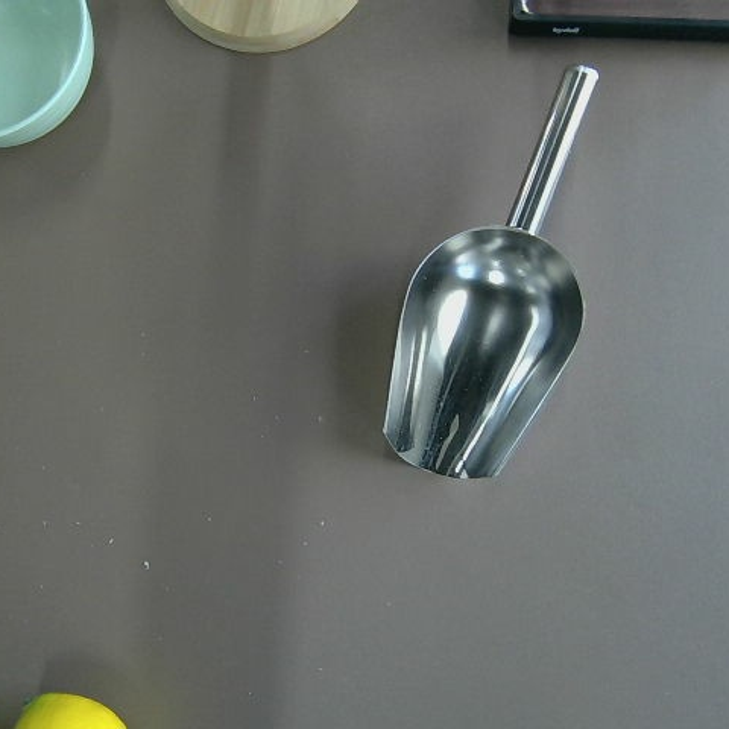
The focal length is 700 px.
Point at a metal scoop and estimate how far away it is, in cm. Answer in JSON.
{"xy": [495, 307], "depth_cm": 41.1}
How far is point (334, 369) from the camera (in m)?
0.441
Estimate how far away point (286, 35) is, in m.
0.452
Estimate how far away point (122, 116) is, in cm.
46.8
